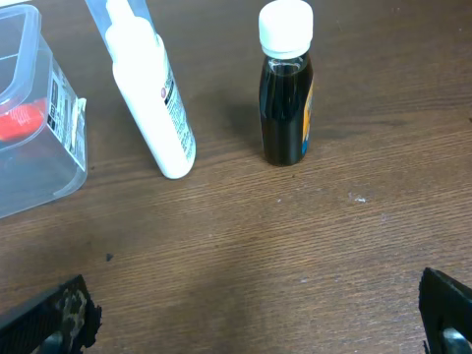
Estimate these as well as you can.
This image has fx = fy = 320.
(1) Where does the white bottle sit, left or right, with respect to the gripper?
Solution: left
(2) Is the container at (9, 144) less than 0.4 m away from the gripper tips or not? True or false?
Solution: true
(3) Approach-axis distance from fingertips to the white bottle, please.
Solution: approx. 0.119 m
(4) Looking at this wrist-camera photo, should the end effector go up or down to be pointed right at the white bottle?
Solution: up
